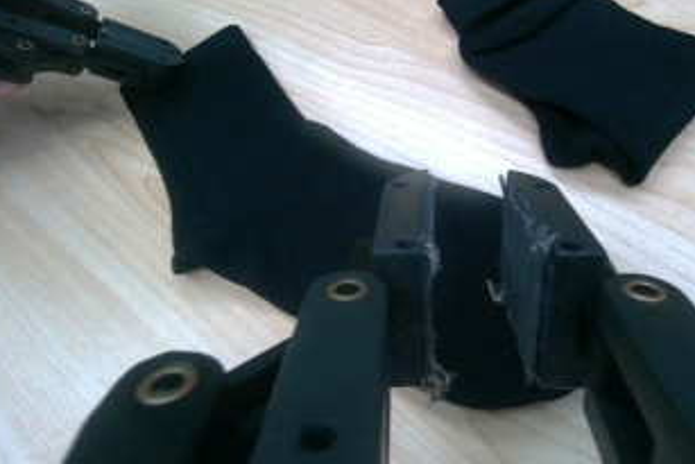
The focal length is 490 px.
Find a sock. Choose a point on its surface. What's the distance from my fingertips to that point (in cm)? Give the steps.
Where the fingertips would meet: at (456, 229), depth ≈ 11.2 cm
Sock: at (614, 75), depth ≈ 22.2 cm
Forward = object depth - fingertip depth = 22.2 - 11.2 = 11.0 cm
Right of the fingertips ≈ 8.1 cm
Down from the fingertips ≈ -6.2 cm
Total distance = sqrt(forward^2 + right^2 + down^2) = sqrt(11.0^2 + 8.1^2 + (-6.2)^2) = 15.0 cm
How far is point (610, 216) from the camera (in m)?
0.200
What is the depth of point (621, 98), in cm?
21.2
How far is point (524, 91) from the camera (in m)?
0.223
